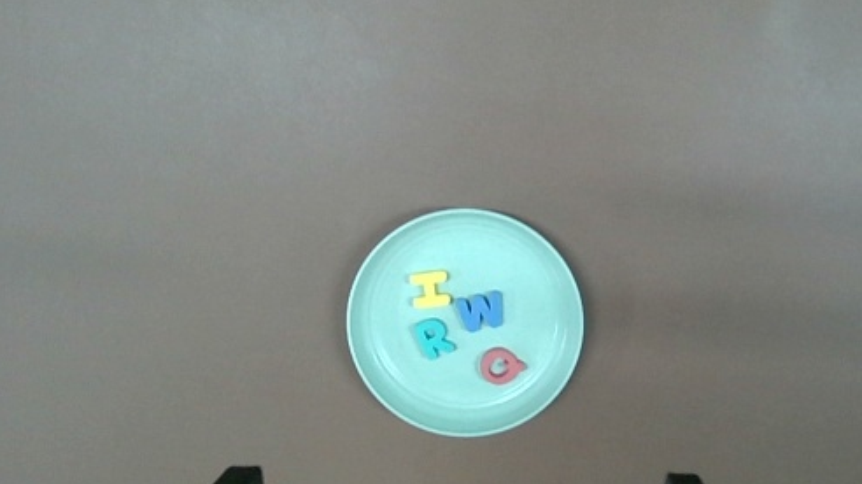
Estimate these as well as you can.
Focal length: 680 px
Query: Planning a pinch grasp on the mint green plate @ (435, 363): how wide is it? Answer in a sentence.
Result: The mint green plate @ (435, 363) has a width of 19.7 centimeters.
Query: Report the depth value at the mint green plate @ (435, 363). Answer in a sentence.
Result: The scene depth at the mint green plate @ (435, 363) is 59.6 centimeters.
